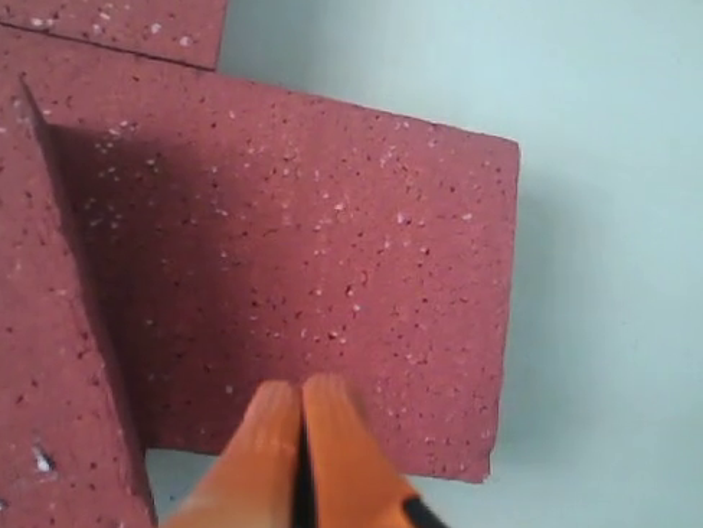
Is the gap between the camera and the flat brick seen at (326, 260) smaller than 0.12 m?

No.

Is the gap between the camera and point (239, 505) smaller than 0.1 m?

Yes.

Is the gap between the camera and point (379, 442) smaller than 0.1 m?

No.

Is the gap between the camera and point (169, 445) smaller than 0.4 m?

Yes.

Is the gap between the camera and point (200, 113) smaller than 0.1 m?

No.

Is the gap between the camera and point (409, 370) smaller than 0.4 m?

Yes.

